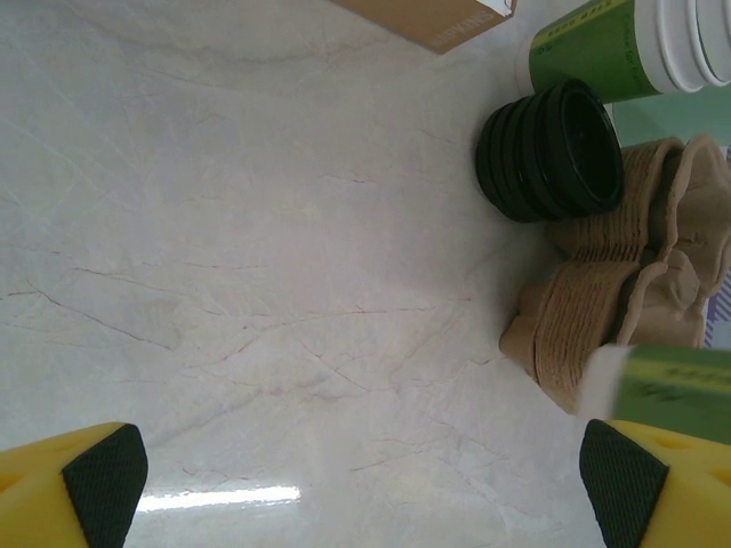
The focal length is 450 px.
If the camera pans right, does the brown cup carrier leave the frame later or earlier than whatever is at the centre right now? -> Later
Which side of the lidless green cup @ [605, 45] is its near side to the gripper, right or left, as the camera sees it? -> Left
From the camera's view, if a tape measure were pulled out from the lidless green cup to reach the gripper, which way would it extend, right or left? -> Left
Compared with the left side of the image, does the right side show more or less of the brown cup carrier? -> More
